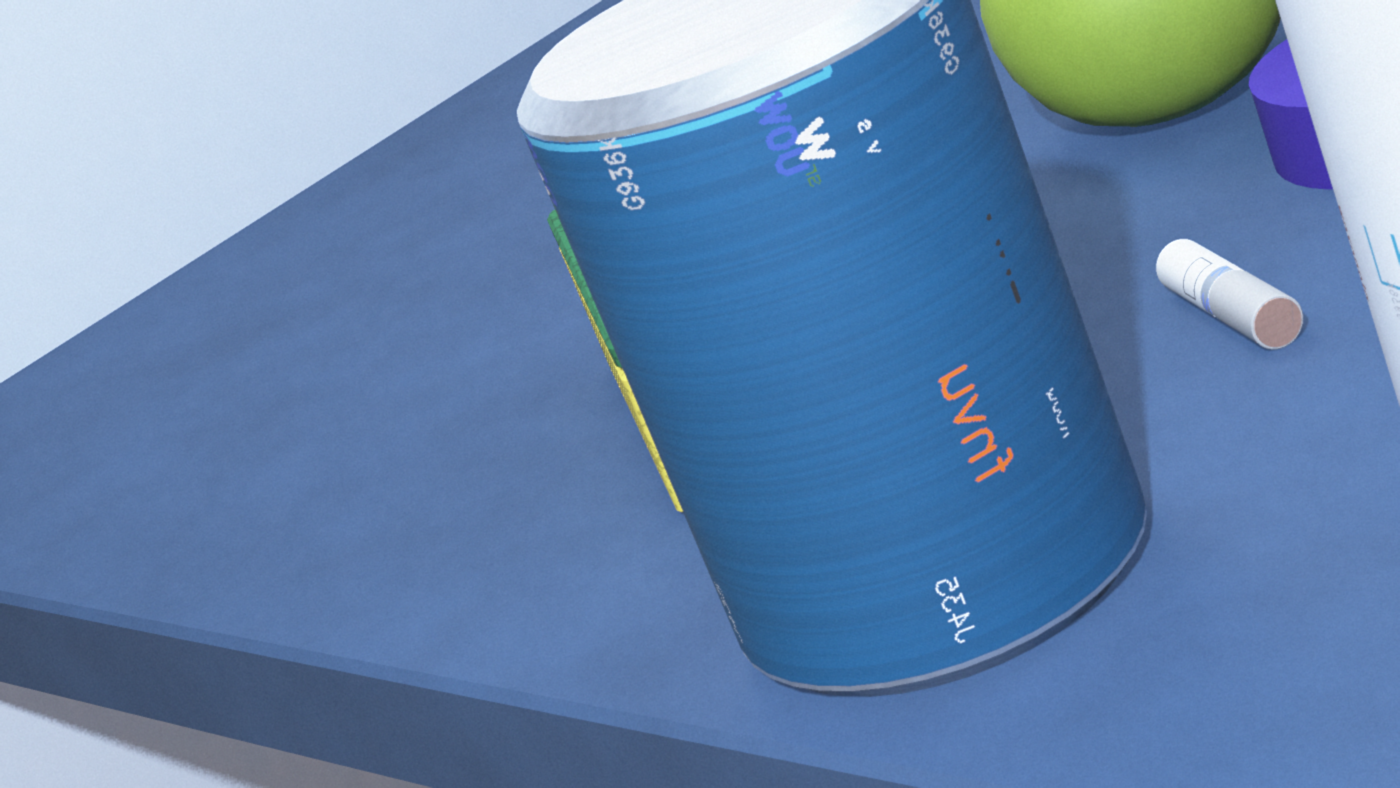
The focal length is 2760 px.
From where this photo was taken, how far away is the battery seen at (1230,294)? Tell me briefly. That's 20.5 inches.
How far does the can seen at (841,328) lie from the point of view of this shot? Tell me briefly. 16.6 inches, roughly.
How far does the spot at pixel (879,504) lie from the point of view of this shot? Tell me briefly. Roughly 17.0 inches.
